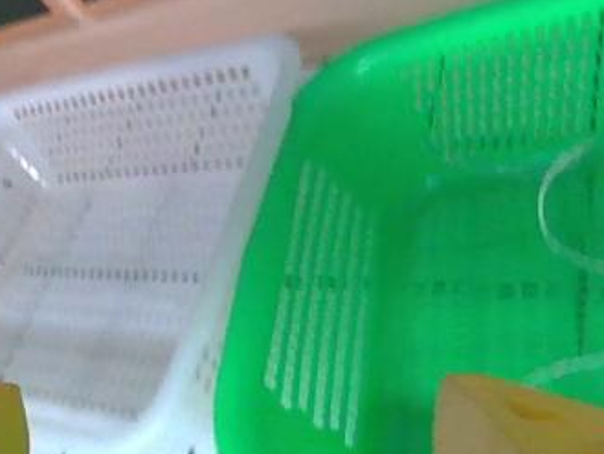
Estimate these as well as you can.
Input: Which direction and how far sideways to align the fingertips with the green basket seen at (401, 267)? Report lengths in inches.
Output: Right by 4.1 in.
Input: how far do I still have to push forward to be even with the green basket
Report lengths in inches.
Output: Around 10.6 in.
